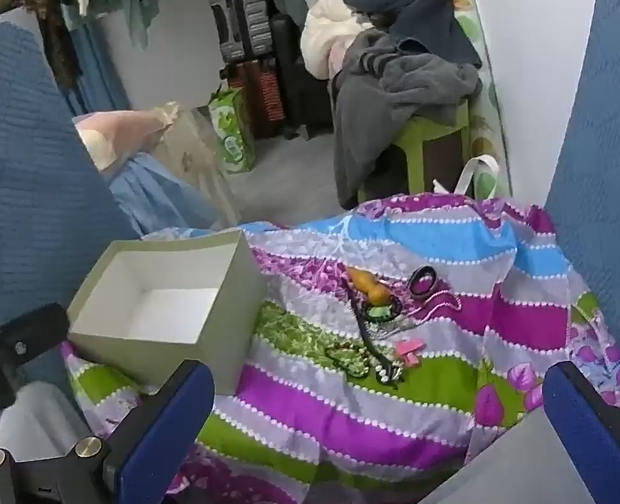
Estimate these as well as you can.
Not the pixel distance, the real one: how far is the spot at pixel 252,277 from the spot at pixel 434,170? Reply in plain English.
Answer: As the crow flies, the spot at pixel 252,277 to the spot at pixel 434,170 is 62 centimetres.
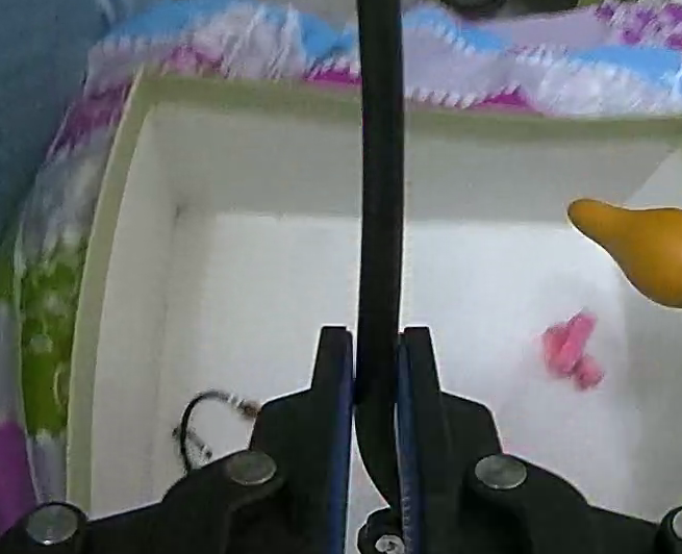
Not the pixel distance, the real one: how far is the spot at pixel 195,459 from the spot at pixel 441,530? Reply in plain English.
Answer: As the crow flies, the spot at pixel 195,459 to the spot at pixel 441,530 is 21 centimetres.
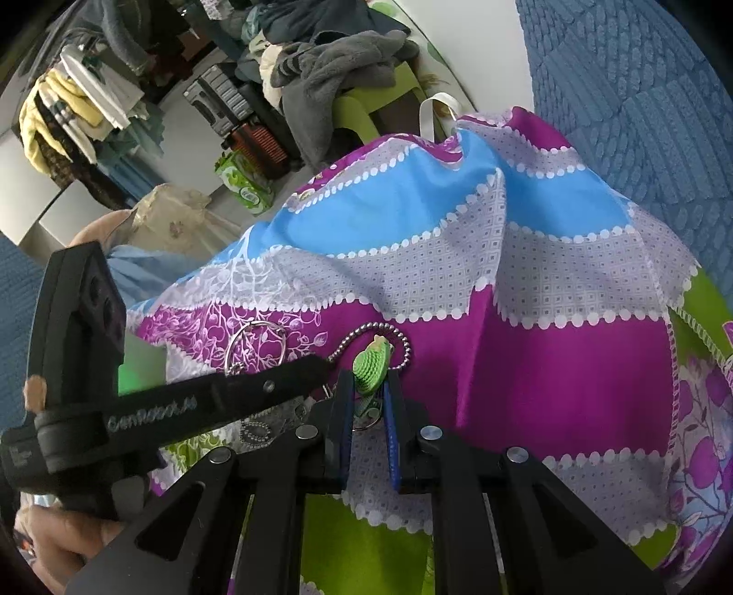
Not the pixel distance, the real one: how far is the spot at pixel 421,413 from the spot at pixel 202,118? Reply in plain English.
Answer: As the crow flies, the spot at pixel 421,413 to the spot at pixel 202,118 is 235 centimetres.
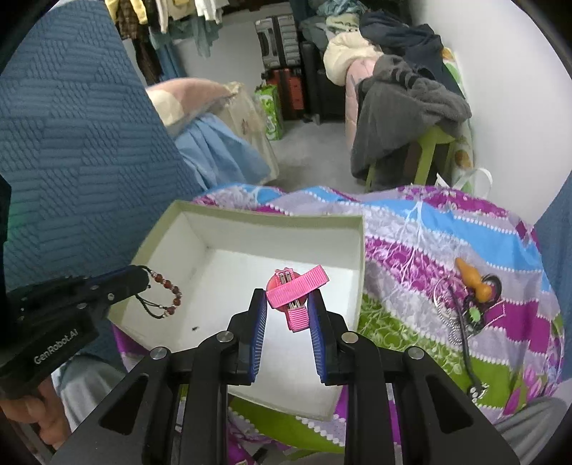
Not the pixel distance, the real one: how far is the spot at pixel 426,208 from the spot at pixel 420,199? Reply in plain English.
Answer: As the crow flies, the spot at pixel 426,208 to the spot at pixel 420,199 is 10 centimetres.
